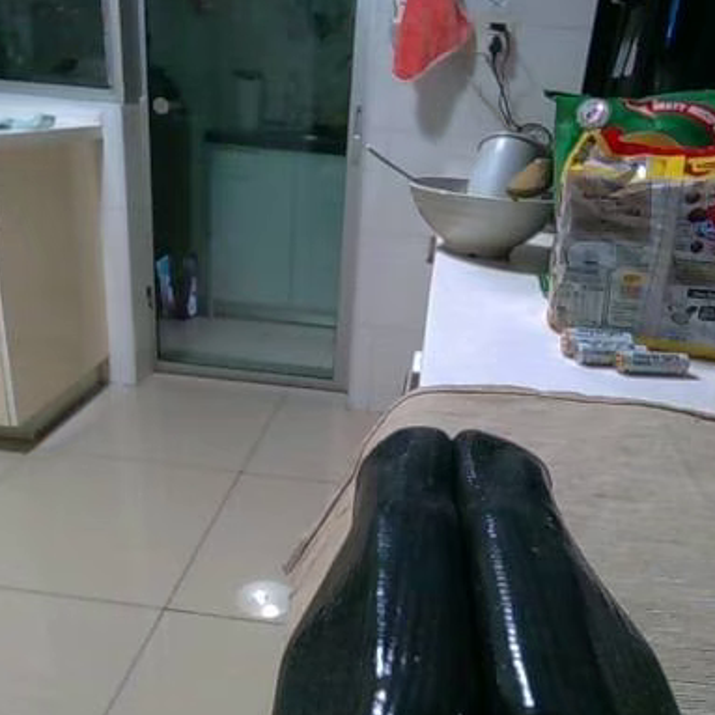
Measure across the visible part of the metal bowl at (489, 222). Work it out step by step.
Physical size: about 12.1 cm
Opposite edges: (417, 206), (533, 233)
Size in the image = sqrt((533 - 417)^2 + (233 - 206)^2) = 119 px
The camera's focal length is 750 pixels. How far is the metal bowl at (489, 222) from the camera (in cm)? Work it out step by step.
Distance = focal length * physical size / size in the image = 750 * 12.1 / 119 = 76.3 cm
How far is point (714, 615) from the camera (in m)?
0.25
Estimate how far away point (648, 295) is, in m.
0.52
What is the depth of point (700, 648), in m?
0.23
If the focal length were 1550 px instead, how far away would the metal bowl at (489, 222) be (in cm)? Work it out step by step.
Distance = focal length * physical size / size in the image = 1550 * 12.1 / 119 = 157.6 cm
